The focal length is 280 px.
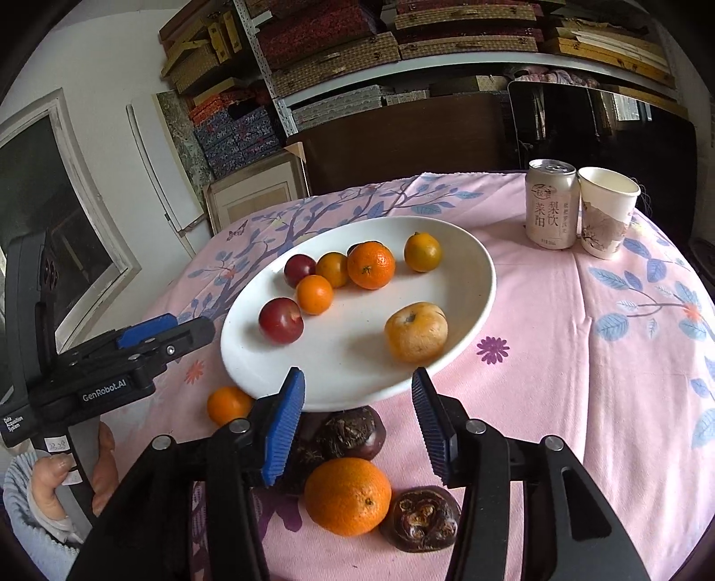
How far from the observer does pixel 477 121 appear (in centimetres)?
76.4

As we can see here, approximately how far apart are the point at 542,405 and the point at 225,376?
0.277 m

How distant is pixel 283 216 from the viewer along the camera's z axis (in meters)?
0.521

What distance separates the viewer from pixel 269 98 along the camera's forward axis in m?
1.001

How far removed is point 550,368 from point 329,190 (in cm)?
113.4

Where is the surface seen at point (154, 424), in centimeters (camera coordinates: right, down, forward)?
(-22.7, 13.3, 22.2)

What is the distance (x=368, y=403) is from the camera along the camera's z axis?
14.4cm

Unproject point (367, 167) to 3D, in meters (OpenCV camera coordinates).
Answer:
(0.031, -0.557, 1.018)

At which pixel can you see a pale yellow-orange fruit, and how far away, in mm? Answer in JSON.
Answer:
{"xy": [414, 331], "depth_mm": 171}

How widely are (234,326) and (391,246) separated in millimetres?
193

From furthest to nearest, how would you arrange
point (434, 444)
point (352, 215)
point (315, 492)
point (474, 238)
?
point (352, 215), point (474, 238), point (315, 492), point (434, 444)

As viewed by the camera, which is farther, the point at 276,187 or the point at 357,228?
the point at 276,187

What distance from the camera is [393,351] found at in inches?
7.11

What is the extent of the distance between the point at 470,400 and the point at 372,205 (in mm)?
347

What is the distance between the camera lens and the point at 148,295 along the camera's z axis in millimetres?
1053

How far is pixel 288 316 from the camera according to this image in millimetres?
232

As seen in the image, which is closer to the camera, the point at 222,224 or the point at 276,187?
the point at 276,187

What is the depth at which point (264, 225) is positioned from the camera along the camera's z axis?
20.59 inches
